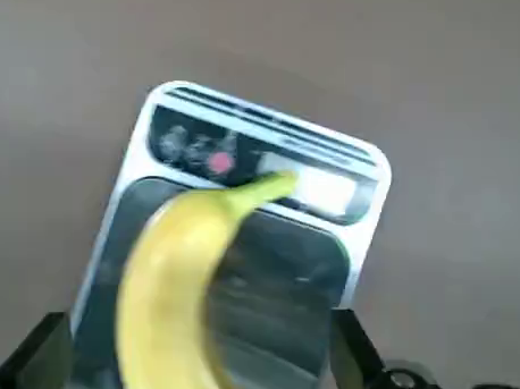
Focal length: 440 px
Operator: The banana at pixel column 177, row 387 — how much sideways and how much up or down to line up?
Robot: left by 15 millimeters / down by 56 millimeters
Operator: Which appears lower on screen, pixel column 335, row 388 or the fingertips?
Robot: pixel column 335, row 388
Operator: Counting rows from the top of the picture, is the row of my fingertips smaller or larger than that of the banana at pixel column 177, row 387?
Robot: smaller
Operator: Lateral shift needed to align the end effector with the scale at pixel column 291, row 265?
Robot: right by 44 millimeters
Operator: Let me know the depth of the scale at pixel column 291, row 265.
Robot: about 254 millimeters
